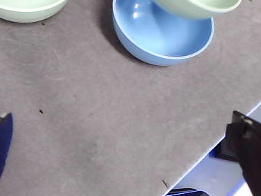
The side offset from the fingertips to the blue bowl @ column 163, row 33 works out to 5.9 centimeters right.
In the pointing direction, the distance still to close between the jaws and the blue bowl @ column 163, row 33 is 32.3 centimeters.
